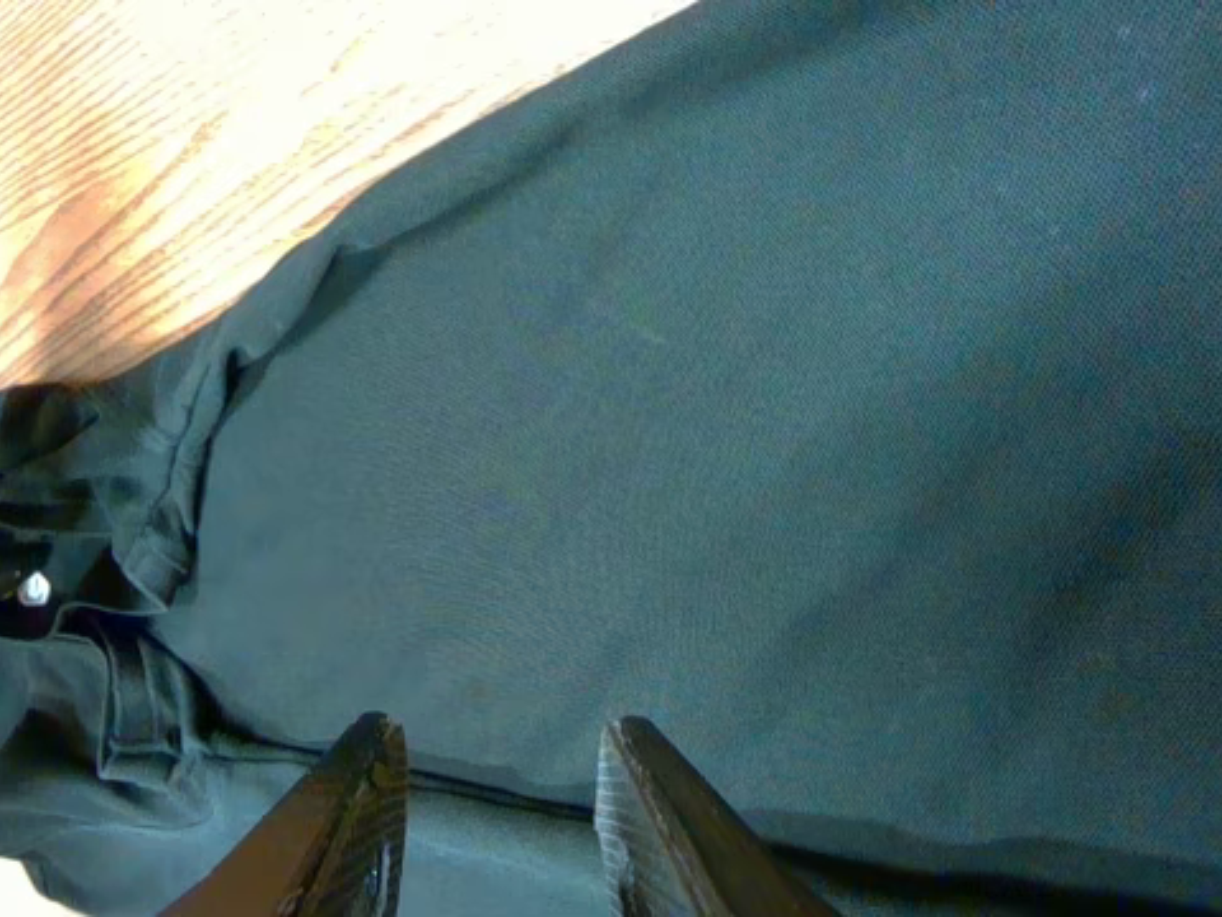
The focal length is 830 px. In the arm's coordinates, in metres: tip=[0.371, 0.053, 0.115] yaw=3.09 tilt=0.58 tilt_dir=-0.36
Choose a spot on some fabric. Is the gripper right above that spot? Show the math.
Fabric: at (752, 424)
Going straight down, the gripper lands at: (779, 491)
Error right in the picture: about -0.008 m
Error up in the picture: about 0.016 m
Picture right, in the arm's axes = (cos(yaw), sin(yaw)) = (cos(3.09), sin(3.09)) = (-0.999, 0.052)
Picture up, in the arm's axes = (-sin(yaw), cos(yaw)) = (-0.052, -0.999)
Move = error right * picture right + error up * picture up = -0.008 * (-0.999, 0.052) + 0.016 * (-0.052, -0.999) = (0.007, -0.016) m
New position = tip + move = (0.371, 0.053) + (0.007, -0.016) = (0.378, 0.037) m
Distance to move = sqrt(0.007^2 + (-0.016)^2) = 0.017 m
Lined up (within 0.02 m)? 0.017 < 0.02, so yes
